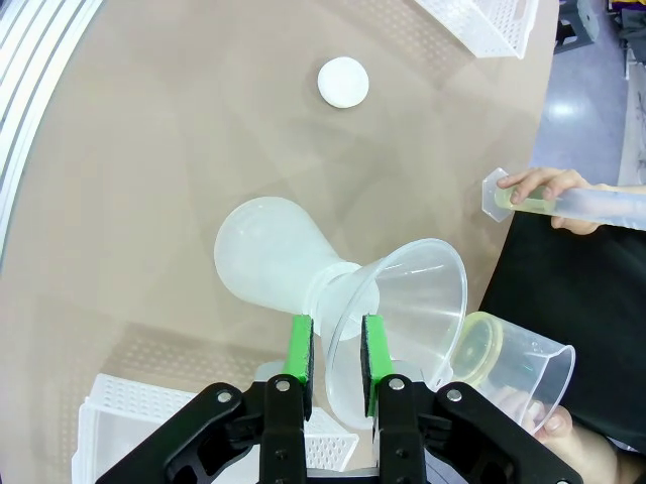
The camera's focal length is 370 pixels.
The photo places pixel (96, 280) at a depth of 28.9 cm.
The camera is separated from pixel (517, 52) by 36.7 cm.
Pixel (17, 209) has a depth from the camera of 24.3 cm.
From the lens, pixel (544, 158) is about 177.1 cm away.
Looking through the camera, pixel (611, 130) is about 220.9 cm away.
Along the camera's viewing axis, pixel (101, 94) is 26.1 cm out.
